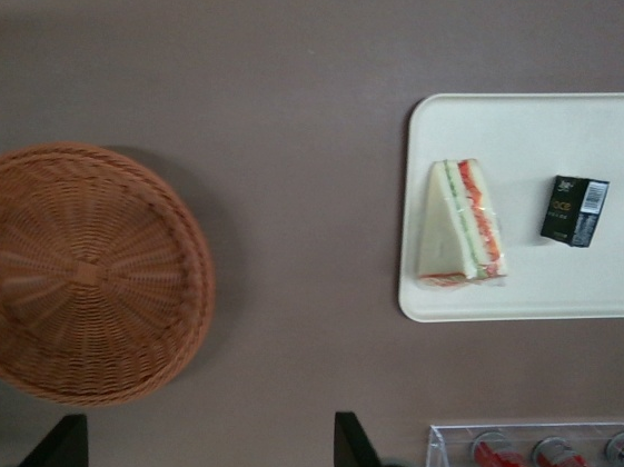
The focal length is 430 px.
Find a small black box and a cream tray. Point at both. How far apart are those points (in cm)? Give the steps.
Small black box: at (575, 209), depth: about 45.9 cm
Cream tray: at (535, 288), depth: about 53.0 cm
Difference across the image: about 9.2 cm
Depth difference = 53.0 - 45.9 = 7.1 cm
Straight-line distance = sqrt(difference across the image^2 + depth difference^2) = sqrt(9.2^2 + 7.1^2) = 11.6 cm
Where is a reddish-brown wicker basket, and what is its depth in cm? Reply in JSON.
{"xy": [73, 272], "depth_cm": 50.0}
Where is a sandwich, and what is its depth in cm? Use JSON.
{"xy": [458, 224], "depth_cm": 46.0}
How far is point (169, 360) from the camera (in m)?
0.488
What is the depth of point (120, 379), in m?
0.503
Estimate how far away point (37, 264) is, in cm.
49.7
